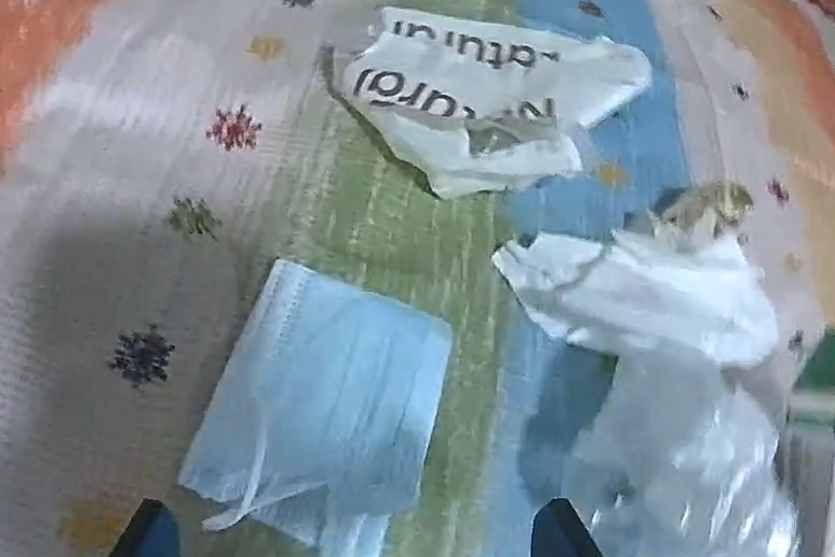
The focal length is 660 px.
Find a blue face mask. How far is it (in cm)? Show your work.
Position in the image: (324, 410)
Endpoints: (280, 533), (369, 291)
Apparent size = √((369 - 280)² + (533 - 291)²) = 258 px
Physical size ≈ 8.7 cm
Distance = focal length · physical size / apparent size = 660 · 8.7 / 258 = 22.3 cm
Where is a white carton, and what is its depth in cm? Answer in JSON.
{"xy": [829, 415], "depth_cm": 20.9}
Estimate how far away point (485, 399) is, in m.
0.250
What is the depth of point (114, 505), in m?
0.195
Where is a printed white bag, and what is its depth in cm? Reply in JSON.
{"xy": [479, 98], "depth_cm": 25.3}
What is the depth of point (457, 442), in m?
0.239
